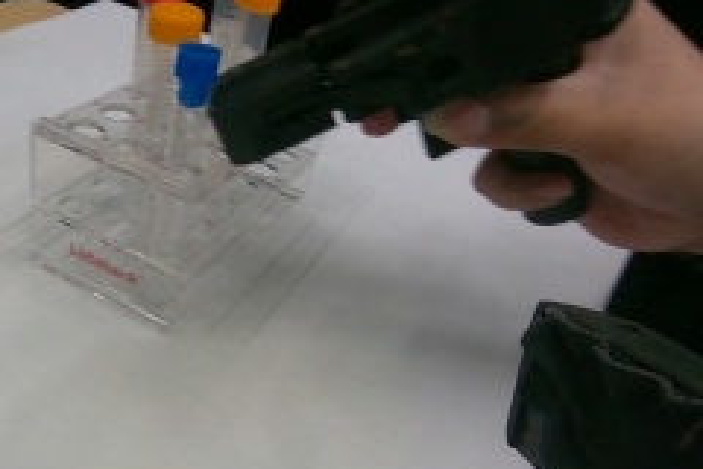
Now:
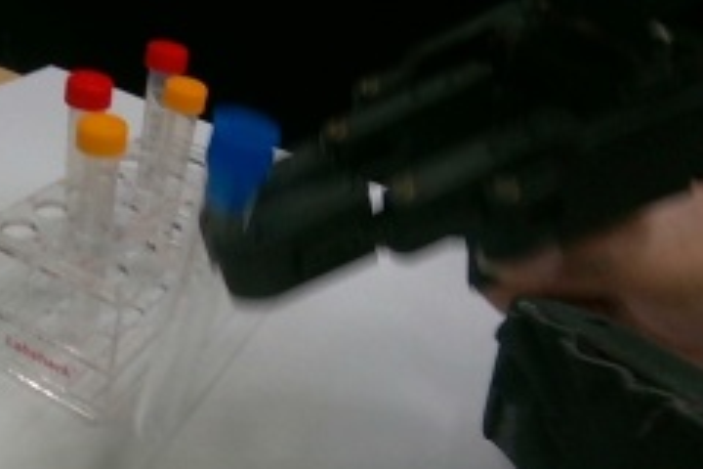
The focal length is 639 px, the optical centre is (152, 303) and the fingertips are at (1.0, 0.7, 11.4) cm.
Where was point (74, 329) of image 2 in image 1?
[144, 233]
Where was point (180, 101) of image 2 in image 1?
out of view
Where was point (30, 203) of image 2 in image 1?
[96, 106]
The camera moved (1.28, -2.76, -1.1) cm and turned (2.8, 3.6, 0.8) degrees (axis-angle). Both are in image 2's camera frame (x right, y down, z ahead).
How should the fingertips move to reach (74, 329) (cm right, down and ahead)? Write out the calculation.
Same point in image 1: (144, 233)
Lens distortion: small
Corrected for the turn = (144, 233) rotated by (-2.8, -3.6, -0.8) degrees = (103, 265)
Shift in y = 265 - 329 = -64 px
Pixels from centre = 265 - 303 = -38 px
Depth = (focal length * move down - pixels from centre * move ahead) / shift = (639 * (-2.76) - (-38) * (-1.1)) / (-64) = (-1763.64 - 41.8) / (-64) = -1805.44 / (-64) = 28.2 cm
Right of the camera = (x - centre x) * depth / focal length = (74 - 152) * 28.2 / 639 = -3.4 cm
Down from the camera = (y - centre y) * depth / focal length = (329 - 303) * 28.2 / 639 = 1.1 cm
From the fingertips = (right, down, depth) - fingertips = (-3.4, 1.1, 28.2) - (1.0, 0.7, 11.4) = (-4.4, 0.4, 16.8) cm
Would closing now pinch that exact spot? no
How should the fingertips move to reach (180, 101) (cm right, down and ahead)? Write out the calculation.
Same point in image 1: out of view, so can't triangulate
Depth by eye ≈ 30.9 cm
Right of the camera = (x - centre x) * depth / focal length = (180 - 152) * 30.9 / 639 = 1.4 cm
Down from the camera = (y - centre y) * depth / focal length = (101 - 303) * 30.9 / 639 = -9.8 cm
From the fingertips = (right, down, depth) - fingertips = (1.4, -9.8, 30.9) - (1.0, 0.7, 11.4) = (0.4, -10.5, 19.5) cm
Would closing now pinch that exact spot? no
